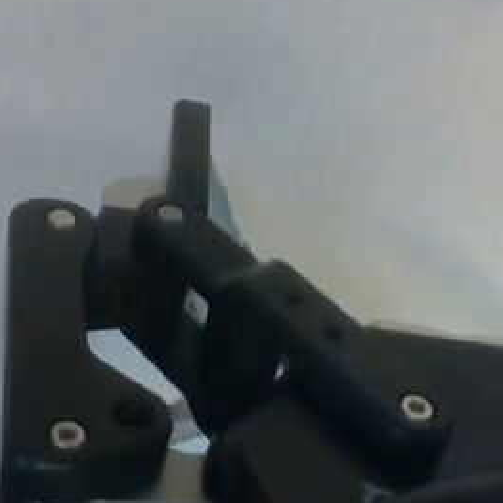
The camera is 15 in above the table.
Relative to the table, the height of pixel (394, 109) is 0 in.
